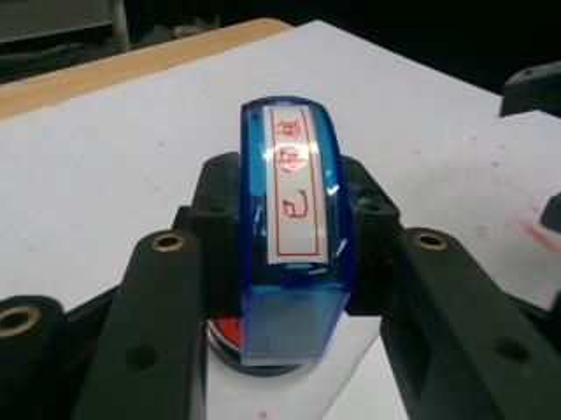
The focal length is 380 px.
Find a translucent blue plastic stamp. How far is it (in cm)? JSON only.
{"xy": [297, 265], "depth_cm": 8.4}
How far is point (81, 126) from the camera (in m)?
0.324
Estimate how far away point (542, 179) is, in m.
0.338
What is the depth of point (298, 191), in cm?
8.9
